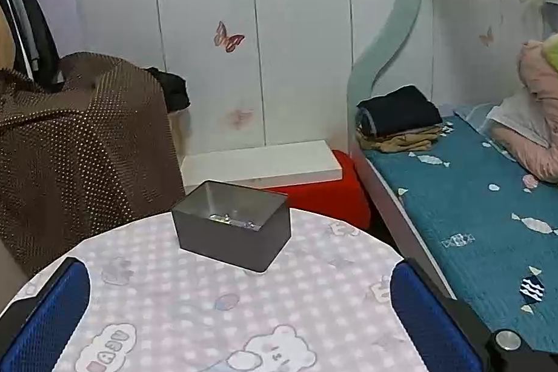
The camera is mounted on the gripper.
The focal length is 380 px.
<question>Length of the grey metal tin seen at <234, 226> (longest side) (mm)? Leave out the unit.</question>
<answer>170</answer>
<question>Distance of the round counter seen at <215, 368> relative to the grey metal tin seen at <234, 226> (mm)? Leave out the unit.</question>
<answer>179</answer>
